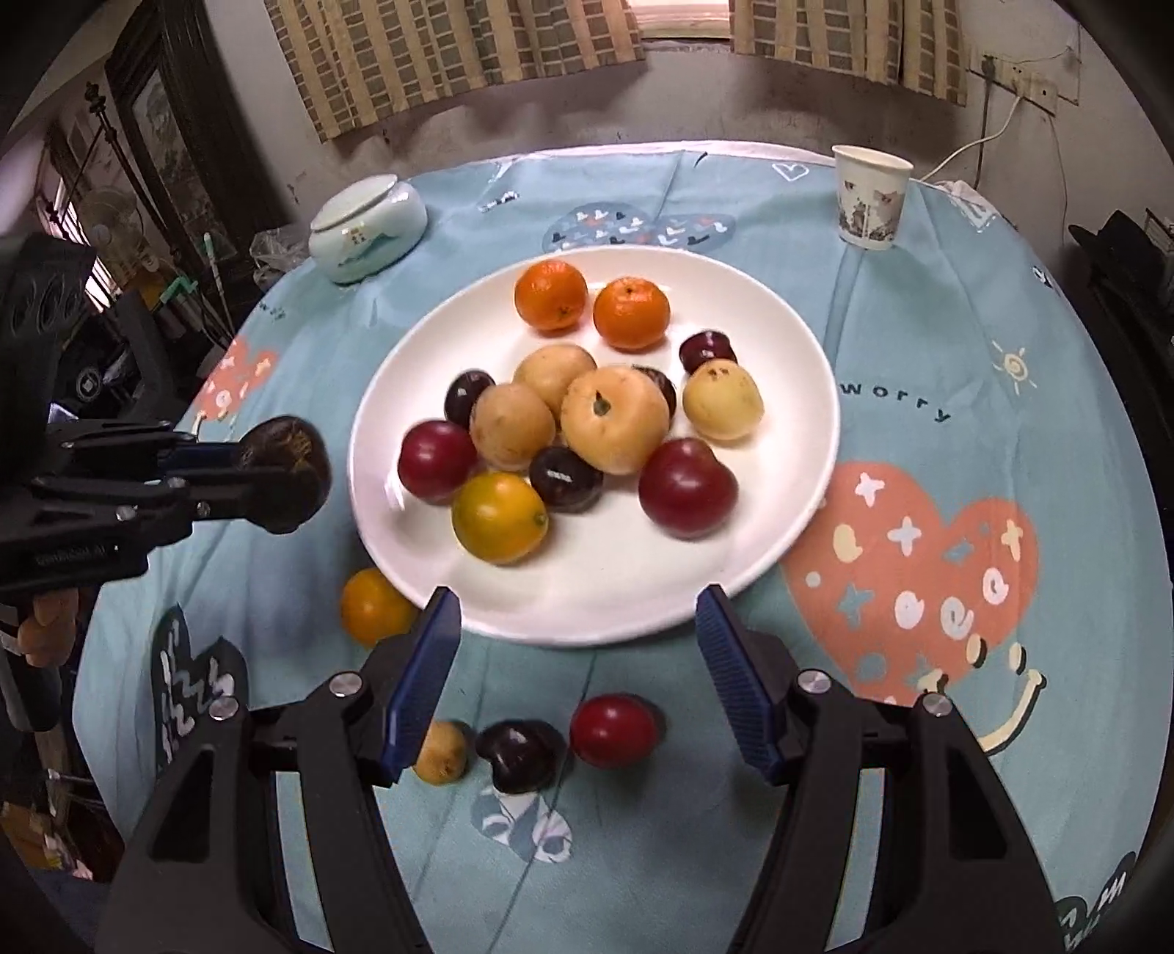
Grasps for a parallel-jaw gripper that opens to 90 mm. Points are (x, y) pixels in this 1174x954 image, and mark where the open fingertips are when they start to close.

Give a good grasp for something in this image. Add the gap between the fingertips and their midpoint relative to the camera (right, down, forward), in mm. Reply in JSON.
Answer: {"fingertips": [[550, 696], [683, 764]], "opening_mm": 60, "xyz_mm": [13, 98, 156]}

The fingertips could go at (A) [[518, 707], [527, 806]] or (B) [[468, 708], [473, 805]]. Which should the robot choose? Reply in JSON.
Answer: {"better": "A", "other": "slips"}

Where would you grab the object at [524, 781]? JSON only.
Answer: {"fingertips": [[506, 696], [536, 815]]}

